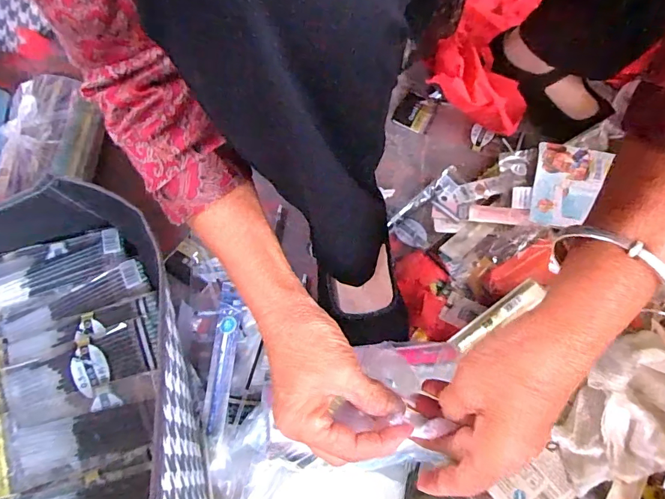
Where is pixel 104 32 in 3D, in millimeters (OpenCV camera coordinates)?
(-111, -106, 205)

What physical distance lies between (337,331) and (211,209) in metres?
0.11

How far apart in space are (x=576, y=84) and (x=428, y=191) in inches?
8.84

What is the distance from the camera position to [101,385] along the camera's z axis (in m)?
0.36

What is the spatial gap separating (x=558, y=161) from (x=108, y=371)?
0.52 metres

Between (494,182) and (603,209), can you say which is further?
(494,182)

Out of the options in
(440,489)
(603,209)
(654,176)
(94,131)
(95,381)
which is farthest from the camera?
(94,131)

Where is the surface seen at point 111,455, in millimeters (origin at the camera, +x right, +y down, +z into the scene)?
(-185, 172, 350)

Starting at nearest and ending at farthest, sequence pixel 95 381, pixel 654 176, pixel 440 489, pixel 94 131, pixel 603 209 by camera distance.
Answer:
pixel 654 176
pixel 603 209
pixel 440 489
pixel 95 381
pixel 94 131

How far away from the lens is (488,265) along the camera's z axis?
1.511 ft

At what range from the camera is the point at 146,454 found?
1.162 feet

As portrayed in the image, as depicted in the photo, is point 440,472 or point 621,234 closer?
point 621,234

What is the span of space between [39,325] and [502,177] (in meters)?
0.52

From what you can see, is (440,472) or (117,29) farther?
(440,472)

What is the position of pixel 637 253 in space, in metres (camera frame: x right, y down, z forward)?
(0.141, 0.002, 0.194)

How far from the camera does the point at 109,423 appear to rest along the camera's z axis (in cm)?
35.6

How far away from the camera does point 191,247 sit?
1.596 feet

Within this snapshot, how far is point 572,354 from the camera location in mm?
208

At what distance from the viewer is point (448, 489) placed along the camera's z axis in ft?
0.83

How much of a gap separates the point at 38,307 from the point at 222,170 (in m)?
0.27

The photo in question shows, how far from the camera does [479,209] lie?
50.5 cm

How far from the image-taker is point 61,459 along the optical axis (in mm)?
347

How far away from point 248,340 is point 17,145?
347mm
